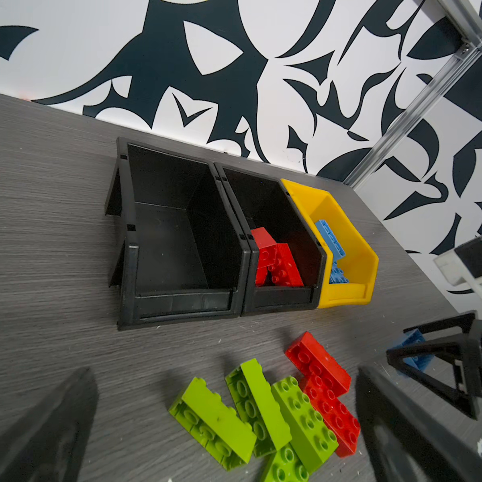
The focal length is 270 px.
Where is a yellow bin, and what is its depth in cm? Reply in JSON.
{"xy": [318, 206], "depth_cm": 48.4}
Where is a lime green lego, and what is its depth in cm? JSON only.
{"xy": [201, 412], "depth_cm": 20.2}
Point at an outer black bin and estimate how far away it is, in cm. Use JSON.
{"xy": [184, 250], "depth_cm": 34.2}
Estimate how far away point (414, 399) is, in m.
0.362
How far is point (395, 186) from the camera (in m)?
0.795
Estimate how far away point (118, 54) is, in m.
0.432
